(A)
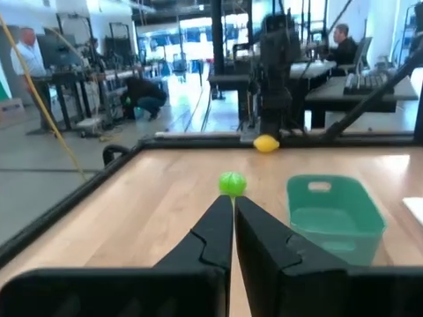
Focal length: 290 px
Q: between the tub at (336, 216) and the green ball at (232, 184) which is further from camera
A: The farther one is the green ball.
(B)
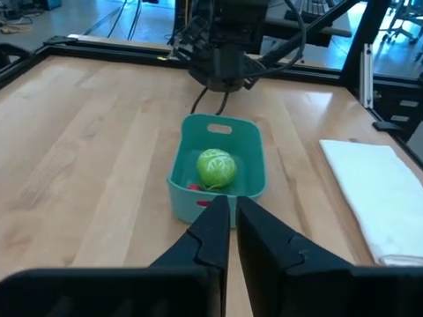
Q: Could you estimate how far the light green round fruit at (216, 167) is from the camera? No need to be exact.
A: Roughly 0.33 m.
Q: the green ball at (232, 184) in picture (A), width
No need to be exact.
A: Around 0.05 m, I'd say.
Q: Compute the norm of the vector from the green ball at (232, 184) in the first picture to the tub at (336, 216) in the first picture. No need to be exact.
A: approx 0.17 m
